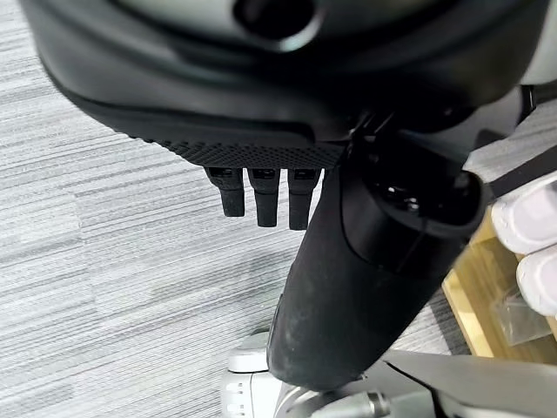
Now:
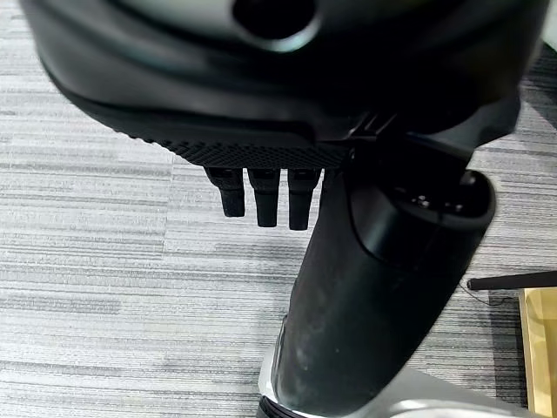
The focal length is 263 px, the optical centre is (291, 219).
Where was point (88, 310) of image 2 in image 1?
[41, 405]
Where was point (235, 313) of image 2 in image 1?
[194, 348]
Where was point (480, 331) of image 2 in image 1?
hidden
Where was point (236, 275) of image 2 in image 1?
[183, 313]
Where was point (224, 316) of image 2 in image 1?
[183, 356]
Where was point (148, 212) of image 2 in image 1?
[71, 284]
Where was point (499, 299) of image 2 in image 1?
hidden
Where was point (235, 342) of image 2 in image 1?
[203, 376]
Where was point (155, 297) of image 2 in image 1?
[106, 366]
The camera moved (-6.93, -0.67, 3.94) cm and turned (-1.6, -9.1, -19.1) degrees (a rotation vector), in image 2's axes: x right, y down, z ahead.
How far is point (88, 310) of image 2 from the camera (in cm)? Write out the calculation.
In image 1: (41, 405)
Lens distortion: too large to triangulate
Depth ≈ 51.7 cm
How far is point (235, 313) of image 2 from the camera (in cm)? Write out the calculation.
In image 1: (194, 348)
Lens distortion: small
Without the rotation = (194, 348) rotated by (1.6, 9.1, 19.1) degrees = (207, 303)
Shift in x = 207 - 235 = -28 px
Pixels from centre = 207 - 291 = -84 px
Depth = (focal length · move right - pixels from centre · move ahead) / shift = (263 · (-6.93) - (-84) · 3.94) / (-28) = (-1822.59 - (-330.96)) / (-28) = -1491.63 / (-28) = 53.3 cm
